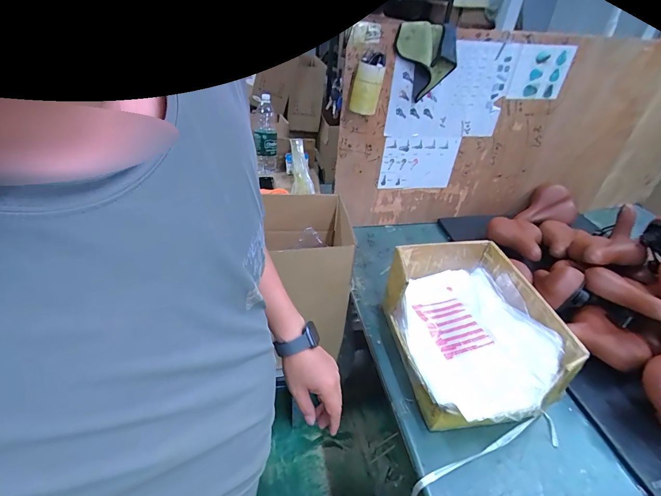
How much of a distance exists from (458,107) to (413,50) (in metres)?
0.260

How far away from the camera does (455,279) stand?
101.4 centimetres

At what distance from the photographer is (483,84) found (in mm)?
1167

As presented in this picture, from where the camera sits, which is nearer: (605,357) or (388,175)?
(605,357)

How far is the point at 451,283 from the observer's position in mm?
1014

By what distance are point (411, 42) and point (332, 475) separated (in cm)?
150.0

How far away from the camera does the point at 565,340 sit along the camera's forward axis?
2.388 feet

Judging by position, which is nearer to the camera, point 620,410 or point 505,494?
point 505,494

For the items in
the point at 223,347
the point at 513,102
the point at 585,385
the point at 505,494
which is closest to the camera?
the point at 223,347

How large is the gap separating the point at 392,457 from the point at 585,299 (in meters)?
0.921

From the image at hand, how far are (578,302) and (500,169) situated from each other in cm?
58.7

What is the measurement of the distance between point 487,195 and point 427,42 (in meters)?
0.618

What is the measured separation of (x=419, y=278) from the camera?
1047 millimetres

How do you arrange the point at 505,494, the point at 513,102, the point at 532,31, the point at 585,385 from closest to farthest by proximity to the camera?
the point at 505,494
the point at 585,385
the point at 532,31
the point at 513,102

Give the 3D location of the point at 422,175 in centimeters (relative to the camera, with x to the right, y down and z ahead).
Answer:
(34.3, -27.1, 129.3)

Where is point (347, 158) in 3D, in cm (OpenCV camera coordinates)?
(5.9, -31.2, 121.2)

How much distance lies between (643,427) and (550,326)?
1.054 feet

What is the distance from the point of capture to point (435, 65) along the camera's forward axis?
1.053m

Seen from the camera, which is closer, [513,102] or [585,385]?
[585,385]

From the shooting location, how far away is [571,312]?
0.950 meters

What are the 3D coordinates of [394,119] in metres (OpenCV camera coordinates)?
(0.214, -0.431, 1.163)

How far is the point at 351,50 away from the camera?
102.9cm

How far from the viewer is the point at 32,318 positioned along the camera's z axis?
0.506 ft
